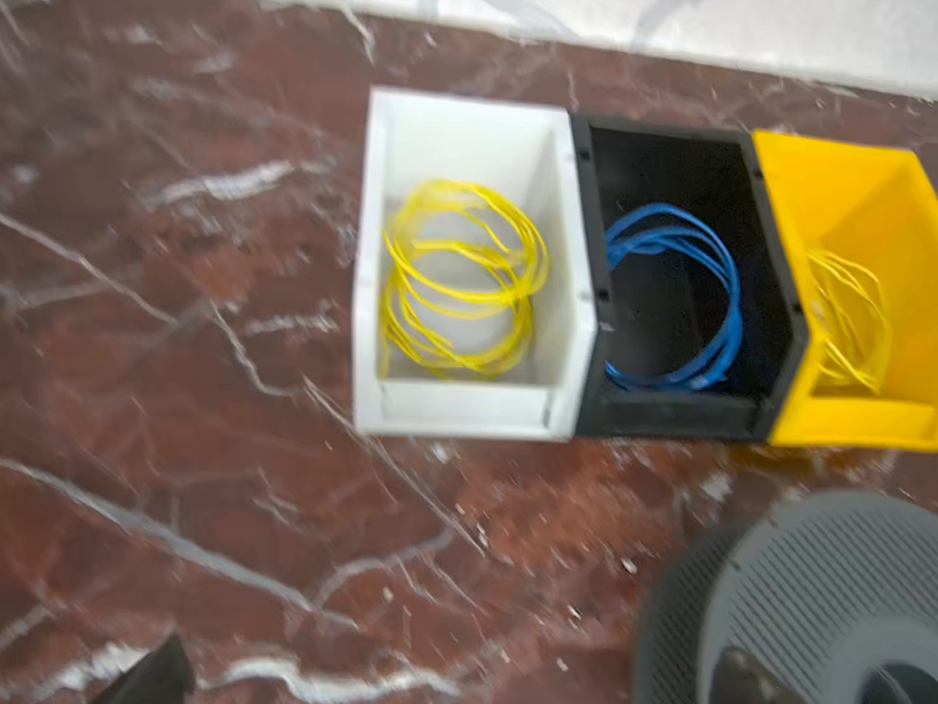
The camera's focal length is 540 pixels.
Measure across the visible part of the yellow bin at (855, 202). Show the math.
Real size: about 18.1 cm
Edges: (875, 148), (889, 447)
Size in the image = sqrt((889 - 875)^2 + (447 - 148)^2) = 299 px
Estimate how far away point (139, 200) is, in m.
0.359
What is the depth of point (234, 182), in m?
0.374
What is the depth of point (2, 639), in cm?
25.7
